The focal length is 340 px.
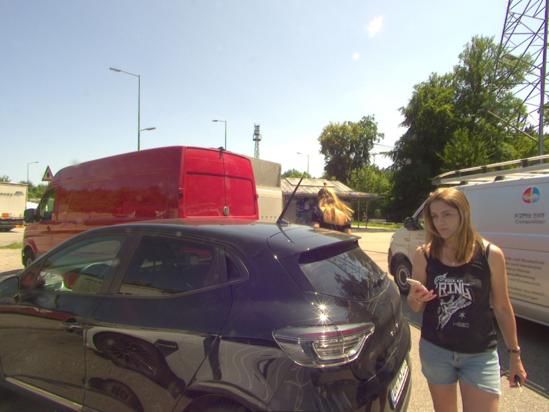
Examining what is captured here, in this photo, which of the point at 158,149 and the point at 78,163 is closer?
the point at 158,149

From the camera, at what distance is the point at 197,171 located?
5173 mm

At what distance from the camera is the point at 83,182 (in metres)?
6.83

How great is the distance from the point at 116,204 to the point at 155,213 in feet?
3.84

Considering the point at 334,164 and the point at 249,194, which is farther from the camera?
the point at 334,164

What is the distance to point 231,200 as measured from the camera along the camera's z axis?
224 inches

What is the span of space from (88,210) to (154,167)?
84.9 inches

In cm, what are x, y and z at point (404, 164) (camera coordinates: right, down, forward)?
(2100, -648, 5407)

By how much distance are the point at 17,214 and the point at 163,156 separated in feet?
102

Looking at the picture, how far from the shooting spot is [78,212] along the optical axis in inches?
266

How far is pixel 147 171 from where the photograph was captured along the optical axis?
5443 millimetres

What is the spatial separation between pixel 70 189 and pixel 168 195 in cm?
339

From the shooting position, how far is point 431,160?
50988mm

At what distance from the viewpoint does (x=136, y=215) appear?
5.48m

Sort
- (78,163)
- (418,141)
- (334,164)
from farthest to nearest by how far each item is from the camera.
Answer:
(334,164) → (418,141) → (78,163)

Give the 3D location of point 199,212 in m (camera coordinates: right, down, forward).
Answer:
(-1.14, 0.09, 5.16)

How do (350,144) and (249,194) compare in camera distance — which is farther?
(350,144)

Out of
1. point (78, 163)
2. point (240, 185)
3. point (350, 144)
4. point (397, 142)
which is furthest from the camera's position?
point (350, 144)

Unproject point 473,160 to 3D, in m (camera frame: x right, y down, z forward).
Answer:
(18.03, -3.97, 30.12)

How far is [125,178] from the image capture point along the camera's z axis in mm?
5800

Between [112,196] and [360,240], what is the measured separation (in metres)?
5.11

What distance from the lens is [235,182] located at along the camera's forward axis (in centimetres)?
579

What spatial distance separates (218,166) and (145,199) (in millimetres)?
1245
